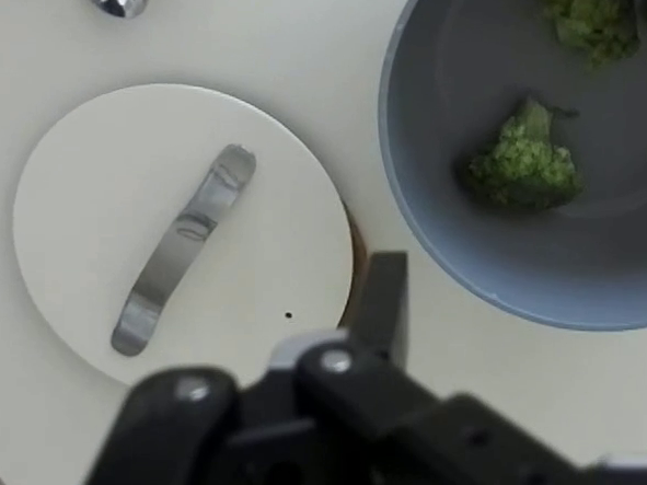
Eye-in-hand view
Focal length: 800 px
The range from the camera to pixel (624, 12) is 37 centimetres.
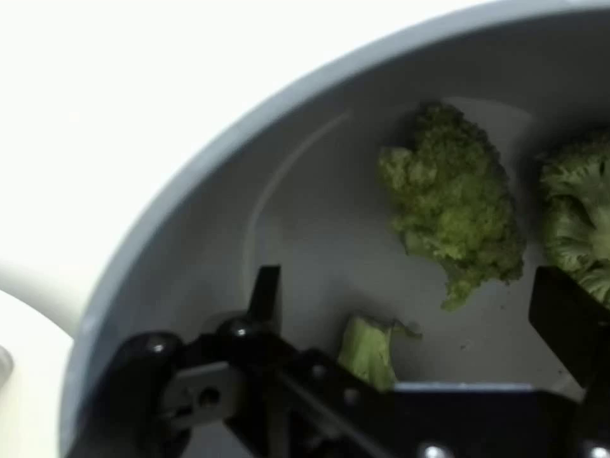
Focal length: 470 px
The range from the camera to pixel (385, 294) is 20 centimetres.
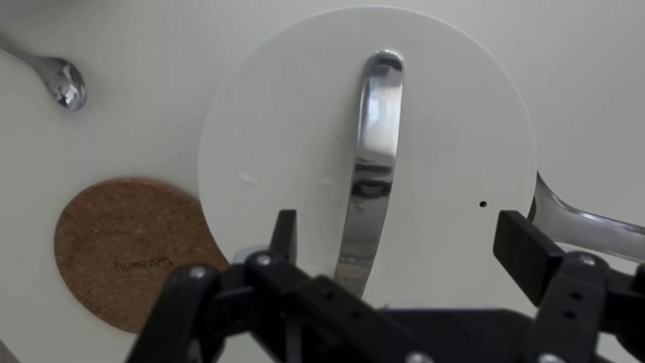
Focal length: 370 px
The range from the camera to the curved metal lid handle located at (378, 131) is 18 centimetres.
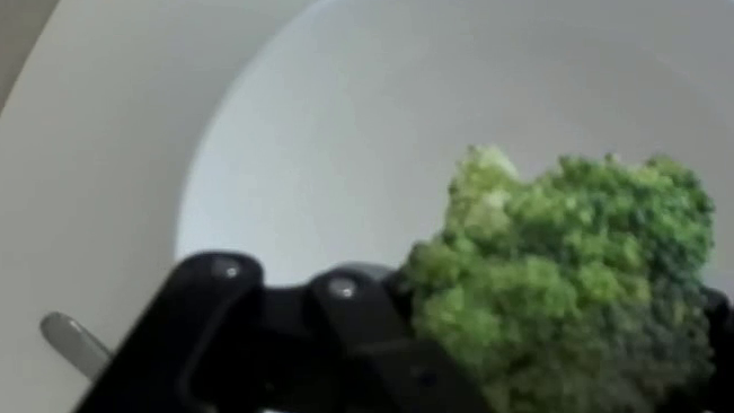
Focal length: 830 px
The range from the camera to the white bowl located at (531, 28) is 23 centimetres.
